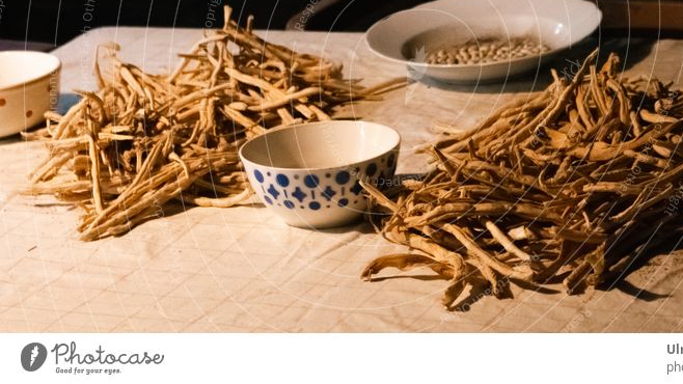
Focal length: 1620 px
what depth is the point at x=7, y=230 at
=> 153.4 cm
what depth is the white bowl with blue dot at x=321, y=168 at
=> 144.3 cm
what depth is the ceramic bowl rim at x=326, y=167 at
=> 147.8 cm
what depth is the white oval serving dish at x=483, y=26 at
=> 209.1 cm
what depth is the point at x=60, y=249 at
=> 148.8 cm
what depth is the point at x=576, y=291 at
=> 136.0 cm
